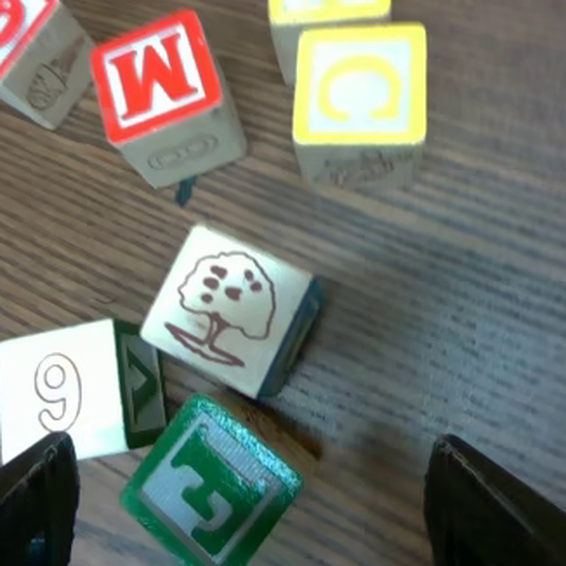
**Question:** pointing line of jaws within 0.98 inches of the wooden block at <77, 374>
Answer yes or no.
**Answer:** no

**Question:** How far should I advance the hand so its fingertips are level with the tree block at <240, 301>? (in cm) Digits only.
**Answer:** 3.6

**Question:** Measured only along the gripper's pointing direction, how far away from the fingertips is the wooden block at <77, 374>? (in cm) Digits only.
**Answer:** 3.2

